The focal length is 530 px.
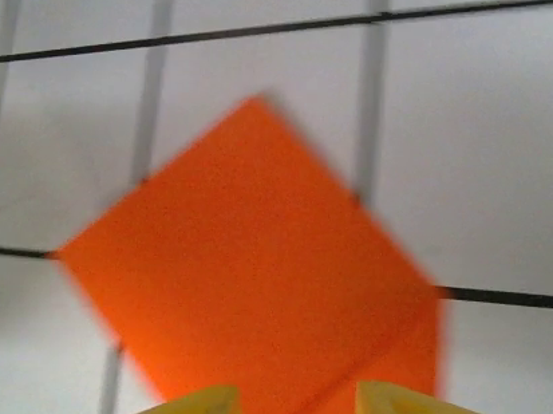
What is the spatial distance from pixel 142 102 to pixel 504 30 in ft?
0.49

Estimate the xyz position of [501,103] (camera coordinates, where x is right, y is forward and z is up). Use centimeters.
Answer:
(7.6, 17.7, 3.5)

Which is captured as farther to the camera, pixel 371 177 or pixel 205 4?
pixel 205 4

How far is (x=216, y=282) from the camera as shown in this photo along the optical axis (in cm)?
20.5

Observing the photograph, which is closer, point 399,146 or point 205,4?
point 399,146

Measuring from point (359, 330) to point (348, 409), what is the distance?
0.03 m

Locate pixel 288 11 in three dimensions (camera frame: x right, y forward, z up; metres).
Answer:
(0.005, 0.216, 0.080)

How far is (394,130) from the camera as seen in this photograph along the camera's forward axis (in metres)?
0.19

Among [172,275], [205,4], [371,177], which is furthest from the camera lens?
[205,4]

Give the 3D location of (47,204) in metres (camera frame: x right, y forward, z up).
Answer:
(-0.108, 0.249, 0.001)

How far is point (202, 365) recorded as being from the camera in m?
0.20

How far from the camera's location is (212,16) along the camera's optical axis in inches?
9.08

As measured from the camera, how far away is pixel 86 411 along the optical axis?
220 mm

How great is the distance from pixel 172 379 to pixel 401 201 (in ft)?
0.36

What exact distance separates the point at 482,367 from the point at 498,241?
4.0 centimetres

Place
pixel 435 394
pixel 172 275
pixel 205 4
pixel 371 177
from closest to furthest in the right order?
1. pixel 435 394
2. pixel 371 177
3. pixel 172 275
4. pixel 205 4

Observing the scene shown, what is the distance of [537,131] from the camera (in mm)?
171

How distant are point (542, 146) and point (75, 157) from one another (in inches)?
7.72

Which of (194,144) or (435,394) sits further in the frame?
(194,144)

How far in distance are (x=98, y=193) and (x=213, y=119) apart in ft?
0.21

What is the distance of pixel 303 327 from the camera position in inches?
7.43

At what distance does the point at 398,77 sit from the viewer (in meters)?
0.19

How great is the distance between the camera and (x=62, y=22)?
0.27 m
